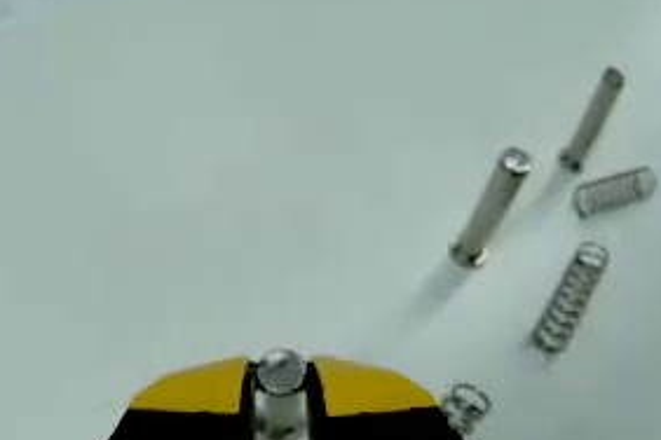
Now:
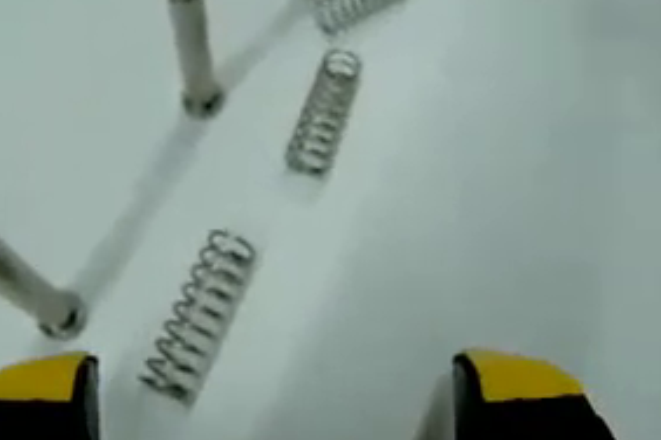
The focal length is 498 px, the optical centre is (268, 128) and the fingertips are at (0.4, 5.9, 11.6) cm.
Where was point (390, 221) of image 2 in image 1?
[593, 410]
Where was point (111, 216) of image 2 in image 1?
[359, 335]
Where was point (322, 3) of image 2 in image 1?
[584, 187]
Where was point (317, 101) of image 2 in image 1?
[567, 287]
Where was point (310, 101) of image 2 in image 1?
[562, 285]
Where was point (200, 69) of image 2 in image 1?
[487, 227]
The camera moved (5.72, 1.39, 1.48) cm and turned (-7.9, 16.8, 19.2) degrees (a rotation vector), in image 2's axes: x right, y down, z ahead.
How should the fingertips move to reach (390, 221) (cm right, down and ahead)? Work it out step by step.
Same point in image 1: (593, 410)
Lens distortion: too large to triangulate
Depth by eye ≈ 16.1 cm
Right of the camera ≈ 4.1 cm
Down from the camera ≈ 3.1 cm
Offset = (right, down, depth) − fingertips = (4.1, 3.1, 16.1) − (0.4, 5.9, 11.6) = (3.7, -2.8, 4.5) cm
Between the fingers? no
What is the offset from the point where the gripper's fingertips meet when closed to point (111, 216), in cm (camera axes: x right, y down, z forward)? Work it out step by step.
Same point in image 1: (359, 335)
Lens distortion: too large to triangulate
Depth by eye ≈ 16.3 cm
Right of the camera ≈ -5.4 cm
Down from the camera ≈ 3.0 cm
Offset = (right, down, depth) − fingertips = (-5.4, 3.0, 16.3) − (0.4, 5.9, 11.6) = (-5.8, -2.9, 4.7) cm
Between the fingers? no
